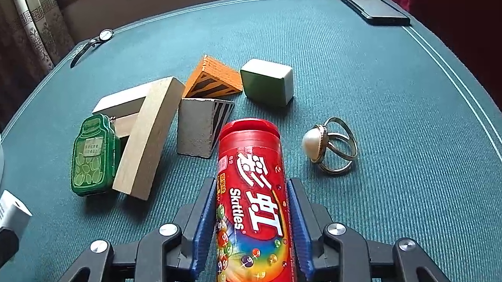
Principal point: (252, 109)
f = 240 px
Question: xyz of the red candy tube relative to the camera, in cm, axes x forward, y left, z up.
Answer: (9.2, 0.0, -4.4)

